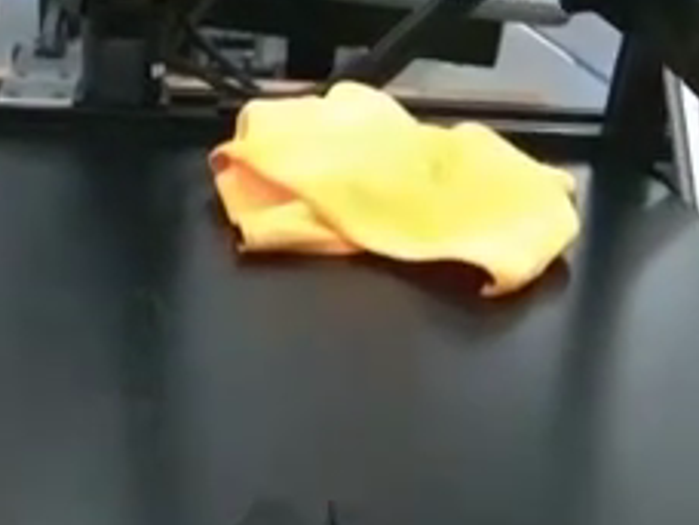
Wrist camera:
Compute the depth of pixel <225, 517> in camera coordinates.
30.6 cm
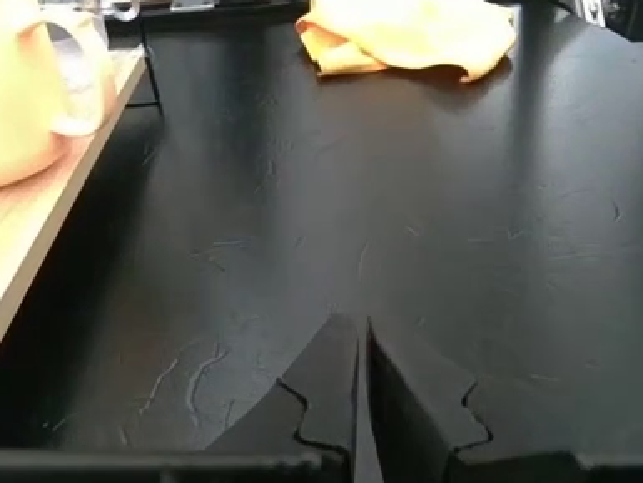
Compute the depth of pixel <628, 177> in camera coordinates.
32.2 cm
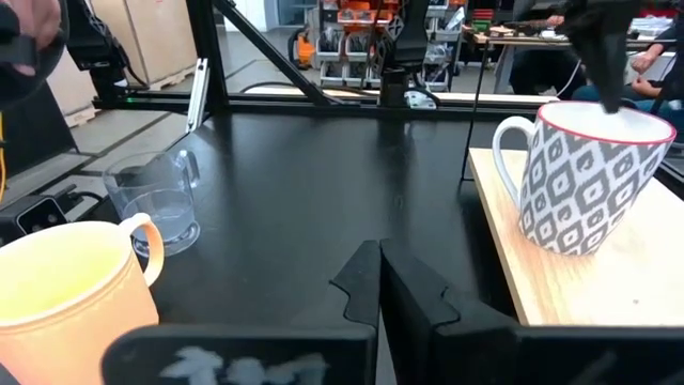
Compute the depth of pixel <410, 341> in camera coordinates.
7.2 cm
